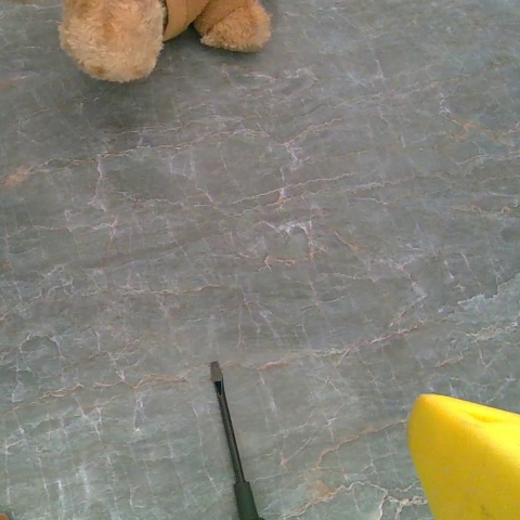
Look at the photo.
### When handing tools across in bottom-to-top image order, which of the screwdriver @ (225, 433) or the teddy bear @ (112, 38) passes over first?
the screwdriver

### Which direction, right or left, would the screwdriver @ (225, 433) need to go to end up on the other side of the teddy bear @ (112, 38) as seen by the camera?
left

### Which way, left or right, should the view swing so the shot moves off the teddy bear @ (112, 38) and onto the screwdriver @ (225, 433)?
right

